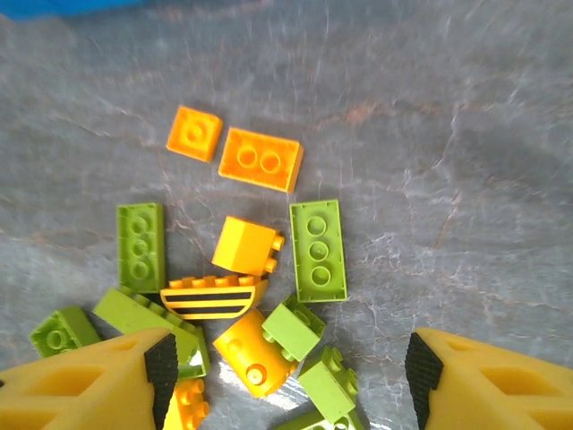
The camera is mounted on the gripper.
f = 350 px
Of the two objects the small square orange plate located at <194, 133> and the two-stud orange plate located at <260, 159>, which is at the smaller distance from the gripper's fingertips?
the two-stud orange plate
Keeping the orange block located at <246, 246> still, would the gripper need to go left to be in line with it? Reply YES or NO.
YES
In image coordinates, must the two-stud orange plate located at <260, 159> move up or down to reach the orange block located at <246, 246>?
down
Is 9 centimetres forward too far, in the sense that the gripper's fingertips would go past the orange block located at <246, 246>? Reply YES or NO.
NO
